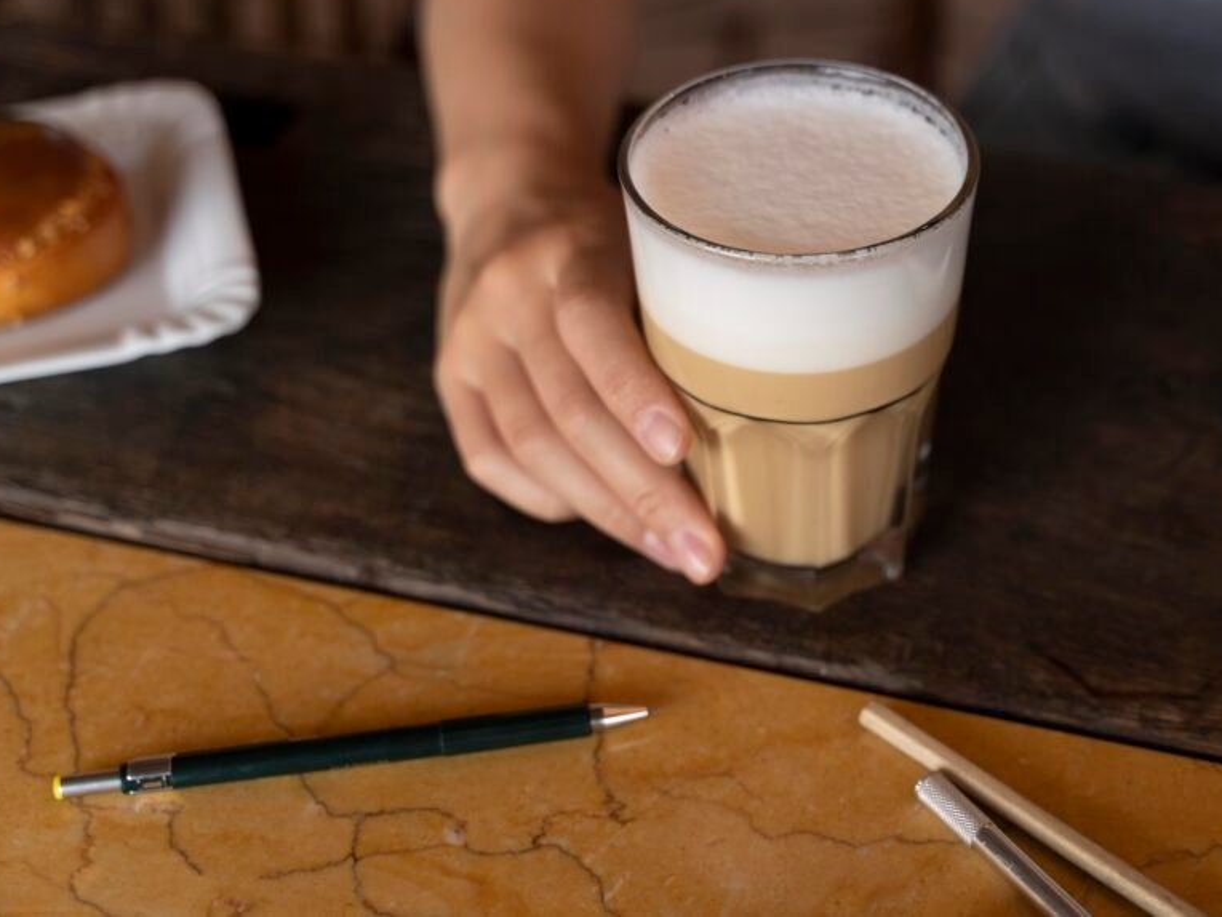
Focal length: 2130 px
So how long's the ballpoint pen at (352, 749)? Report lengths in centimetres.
14.2
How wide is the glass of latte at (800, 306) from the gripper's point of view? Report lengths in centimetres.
7.5
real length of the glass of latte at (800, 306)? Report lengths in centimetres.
13.1
